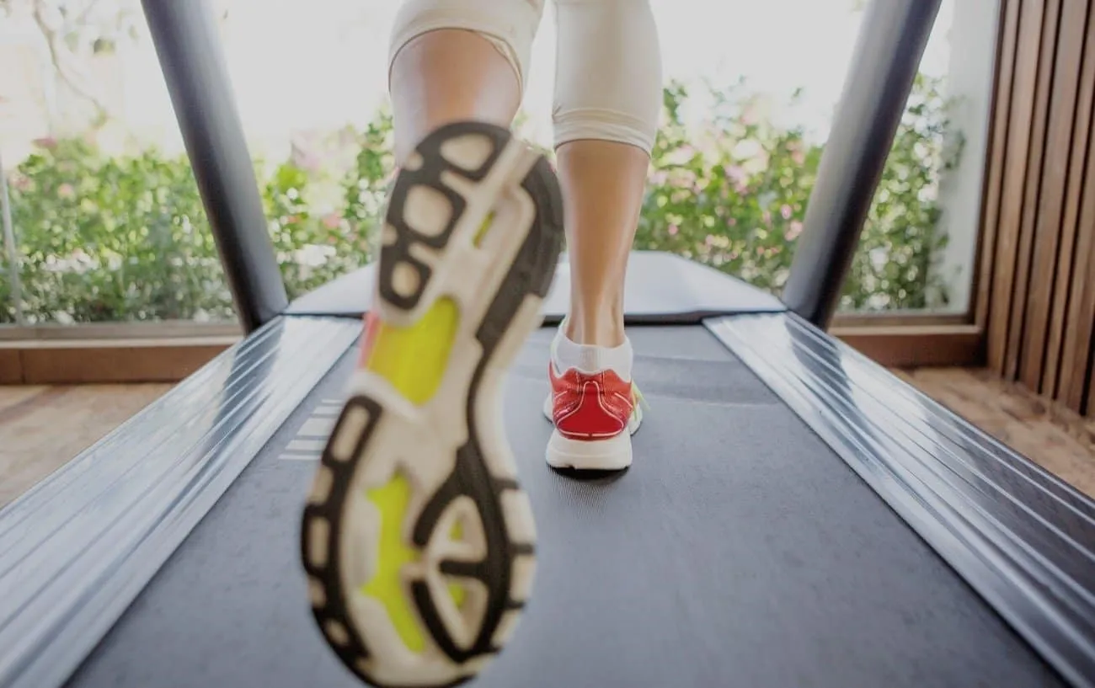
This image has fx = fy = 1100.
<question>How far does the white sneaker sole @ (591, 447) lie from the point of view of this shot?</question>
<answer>Approx. 37.0 inches.</answer>
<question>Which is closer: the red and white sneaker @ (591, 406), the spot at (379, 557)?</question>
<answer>The spot at (379, 557).</answer>
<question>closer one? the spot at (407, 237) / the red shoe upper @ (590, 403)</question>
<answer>The spot at (407, 237).</answer>
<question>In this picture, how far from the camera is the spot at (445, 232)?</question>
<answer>Approx. 23.0 inches.</answer>
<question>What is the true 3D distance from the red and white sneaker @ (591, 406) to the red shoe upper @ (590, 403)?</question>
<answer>Approx. 0.1 inches.</answer>
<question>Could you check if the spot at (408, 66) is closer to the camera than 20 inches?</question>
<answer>No.</answer>
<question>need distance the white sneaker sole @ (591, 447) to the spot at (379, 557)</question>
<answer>Approx. 15.2 inches.</answer>
